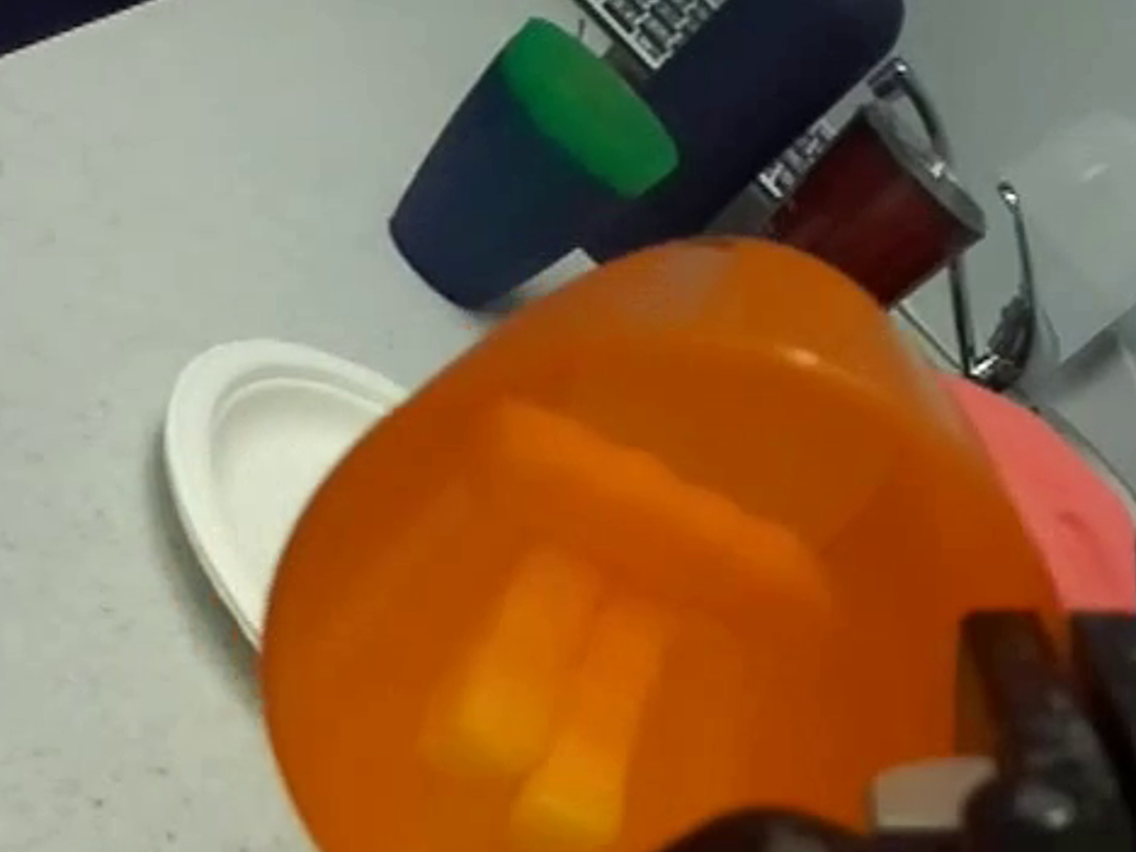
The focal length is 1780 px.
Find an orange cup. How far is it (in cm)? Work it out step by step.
Location: (656, 544)
Opposite edges: (287, 779), (964, 424)
Size in the image = sqrt((964 - 287)**2 + (779 - 424)**2) = 764 px
True size ~ 7.7 cm
Depth = focal length * true size / size in the image = 1780 * 7.7 / 764 = 17.9 cm
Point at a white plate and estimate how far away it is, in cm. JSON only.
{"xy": [277, 404], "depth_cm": 51.3}
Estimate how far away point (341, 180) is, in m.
0.691
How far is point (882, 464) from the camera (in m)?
0.170
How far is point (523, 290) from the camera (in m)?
0.749
